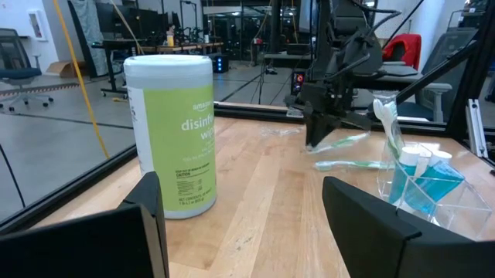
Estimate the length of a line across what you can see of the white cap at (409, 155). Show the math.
Actual size ≈ 2.7 cm
Opposite edges: (407, 165), (411, 146)
Size in pixels = √((411 - 407)² + (165 - 146)²) = 19 px
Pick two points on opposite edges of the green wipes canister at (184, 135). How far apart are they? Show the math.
Actual size ≈ 9.6 cm
Opposite edges: (135, 137), (213, 134)
Size in pixels = √((213 - 135)² + (137 - 134)²) = 78 px
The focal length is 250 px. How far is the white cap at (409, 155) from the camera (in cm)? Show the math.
Distance from the camera = focal length × actual size / size in pixels = 250 × 2.7 / 19 = 35.5 cm
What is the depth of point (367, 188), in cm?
43.3
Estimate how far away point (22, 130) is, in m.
2.91
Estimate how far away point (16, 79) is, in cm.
351.2
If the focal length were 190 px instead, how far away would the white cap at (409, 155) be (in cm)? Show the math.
Distance from the camera = focal length × actual size / size in pixels = 190 × 2.7 / 19 = 27.0 cm
